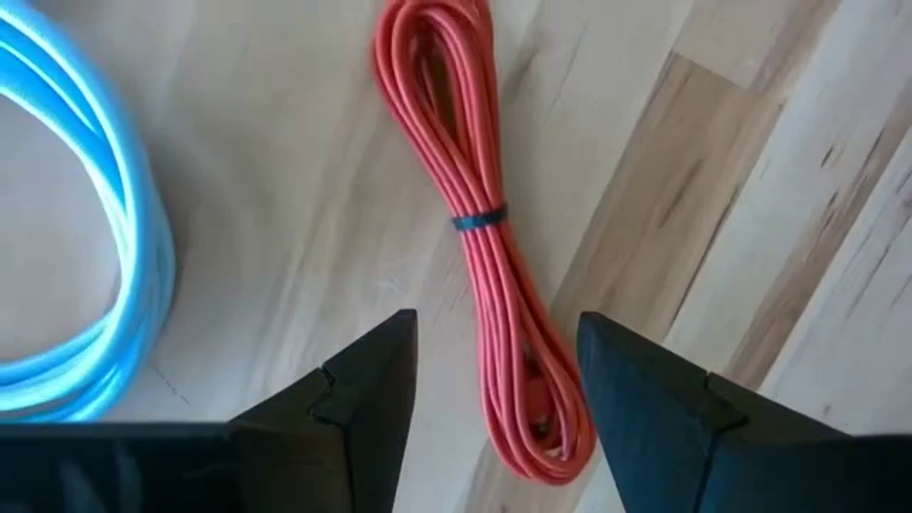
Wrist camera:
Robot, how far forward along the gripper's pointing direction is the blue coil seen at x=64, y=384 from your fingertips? 0.013 m.
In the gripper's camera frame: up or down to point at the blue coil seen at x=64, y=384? Down.
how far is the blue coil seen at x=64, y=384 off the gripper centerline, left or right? Left 0.123 m.
